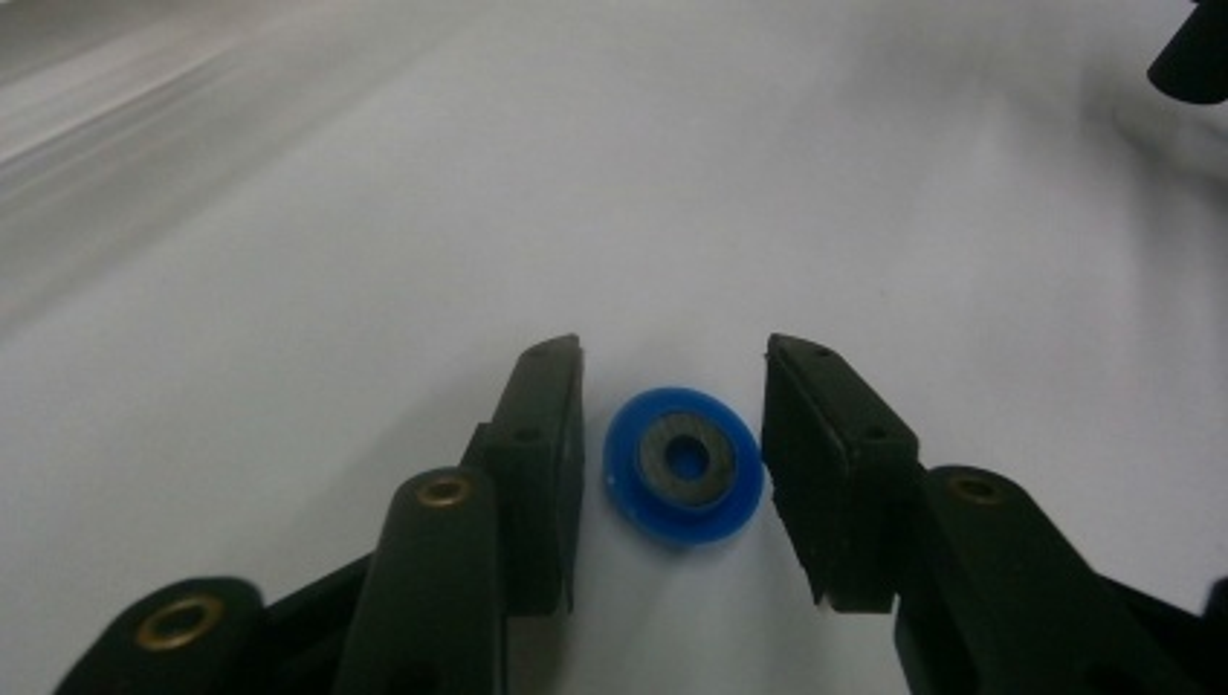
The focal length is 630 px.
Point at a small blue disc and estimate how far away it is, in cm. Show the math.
Pixel: (684, 467)
Opposite edges: (606, 466), (760, 466)
Size in the image = 760 − 606 = 154 px
Real size ≈ 2.3 cm
Depth = focal length × real size ÷ size in the image = 630 × 2.3 ÷ 154 = 9.4 cm
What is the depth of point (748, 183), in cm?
16.6
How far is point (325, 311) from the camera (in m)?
0.119
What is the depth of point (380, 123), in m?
0.149
